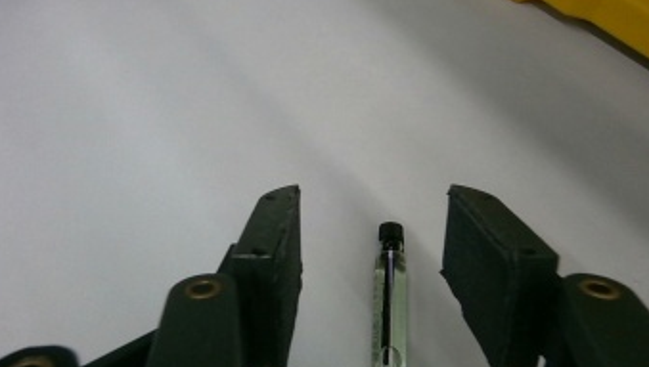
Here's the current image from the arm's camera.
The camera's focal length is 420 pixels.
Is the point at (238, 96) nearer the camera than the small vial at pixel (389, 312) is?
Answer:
No.
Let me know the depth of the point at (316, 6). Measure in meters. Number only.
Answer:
0.196
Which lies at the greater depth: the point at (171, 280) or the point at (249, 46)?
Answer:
point at (249, 46)
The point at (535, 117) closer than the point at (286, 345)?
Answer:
No.
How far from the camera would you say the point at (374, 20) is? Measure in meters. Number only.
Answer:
0.189
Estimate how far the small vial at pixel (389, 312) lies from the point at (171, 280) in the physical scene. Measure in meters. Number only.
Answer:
0.071
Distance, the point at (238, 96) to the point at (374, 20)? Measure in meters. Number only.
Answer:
0.071
